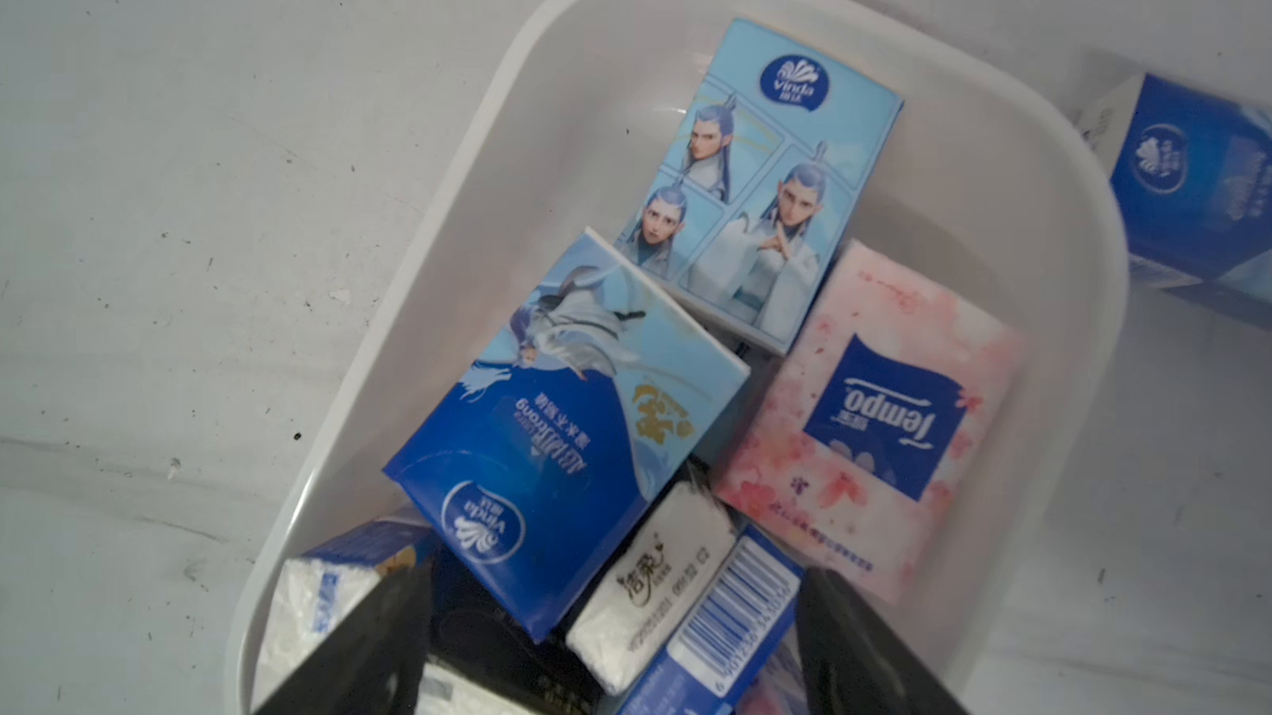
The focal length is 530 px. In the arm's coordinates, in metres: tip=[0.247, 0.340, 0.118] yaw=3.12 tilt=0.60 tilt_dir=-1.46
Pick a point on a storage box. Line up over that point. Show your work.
Storage box: at (1051, 191)
Where the gripper would land: (628, 548)
Offset right in the picture ≈ 0.106 m
Offset up in the picture ≈ 0.080 m
Picture right, in the arm's axes = (cos(yaw), sin(yaw)) = (cos(3.12), sin(3.12)) = (-1.000, 0.022)
Picture up, in the arm's axes = (-sin(yaw), cos(yaw)) = (-0.022, -1.000)
Move = offset right * picture right + offset up * picture up = 0.106 * (-1.000, 0.022) + 0.080 * (-0.022, -1.000) = (-0.108, -0.078) m
Target = tip + move = (0.247, 0.340) + (-0.108, -0.078) = (0.139, 0.262) m
Distance to move = sqrt((-0.108)^2 + (-0.078)^2) = 0.133 m
Lined up before the move (within 0.02 m)? 0.133 >= 0.02, so no
